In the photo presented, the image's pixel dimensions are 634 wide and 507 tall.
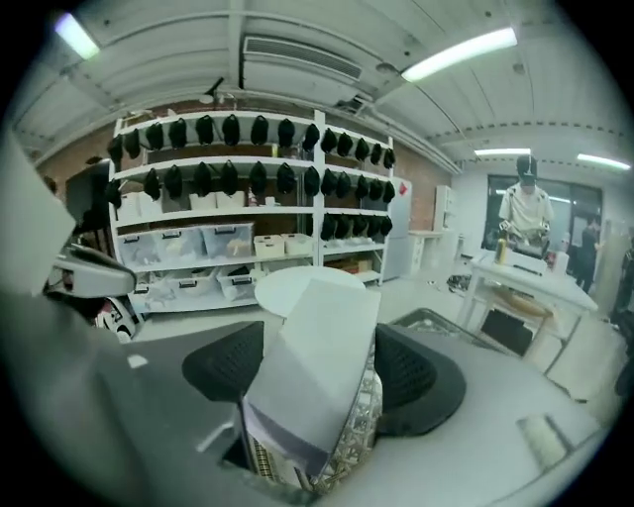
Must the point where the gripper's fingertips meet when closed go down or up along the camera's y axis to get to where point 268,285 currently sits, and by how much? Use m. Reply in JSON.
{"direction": "down", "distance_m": 0.099}

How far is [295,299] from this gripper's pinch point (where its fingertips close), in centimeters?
46.3

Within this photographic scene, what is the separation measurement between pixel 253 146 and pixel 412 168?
9.813 feet

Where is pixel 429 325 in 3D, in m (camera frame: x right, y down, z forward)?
(0.361, 0.244, 0.400)

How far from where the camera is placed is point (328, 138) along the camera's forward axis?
1.199m

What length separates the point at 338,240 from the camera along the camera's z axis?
68.71 inches

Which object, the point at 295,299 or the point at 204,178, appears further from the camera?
the point at 204,178

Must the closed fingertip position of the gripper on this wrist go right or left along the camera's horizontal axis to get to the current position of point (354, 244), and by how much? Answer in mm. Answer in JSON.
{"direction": "right", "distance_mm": 413}

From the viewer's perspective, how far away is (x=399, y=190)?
1.786 meters

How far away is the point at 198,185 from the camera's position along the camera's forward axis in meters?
0.898

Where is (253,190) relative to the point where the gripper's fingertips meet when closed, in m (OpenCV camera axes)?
(-0.550, -0.560, 1.019)

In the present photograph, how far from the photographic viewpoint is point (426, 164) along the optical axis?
275.8 centimetres

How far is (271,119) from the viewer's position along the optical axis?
3.278 feet

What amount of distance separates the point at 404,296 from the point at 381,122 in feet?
8.467

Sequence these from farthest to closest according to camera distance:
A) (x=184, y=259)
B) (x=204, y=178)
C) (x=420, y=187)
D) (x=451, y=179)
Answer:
1. (x=451, y=179)
2. (x=420, y=187)
3. (x=184, y=259)
4. (x=204, y=178)

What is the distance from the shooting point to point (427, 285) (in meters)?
1.951

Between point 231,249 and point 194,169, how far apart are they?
0.785 m

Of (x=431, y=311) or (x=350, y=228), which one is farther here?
(x=350, y=228)

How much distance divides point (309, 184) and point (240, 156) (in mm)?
623

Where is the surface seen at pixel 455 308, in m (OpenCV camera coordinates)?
(1.621, 0.685, 1.366)

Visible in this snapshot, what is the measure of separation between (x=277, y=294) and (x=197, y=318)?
1.286 metres

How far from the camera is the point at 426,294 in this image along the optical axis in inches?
67.67

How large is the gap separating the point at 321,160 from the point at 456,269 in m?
3.336

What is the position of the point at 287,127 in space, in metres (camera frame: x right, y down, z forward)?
(-0.270, -1.033, 1.012)

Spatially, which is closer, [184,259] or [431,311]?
[431,311]

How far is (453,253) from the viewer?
285.5 centimetres

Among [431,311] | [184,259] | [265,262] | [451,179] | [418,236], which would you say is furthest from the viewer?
[451,179]
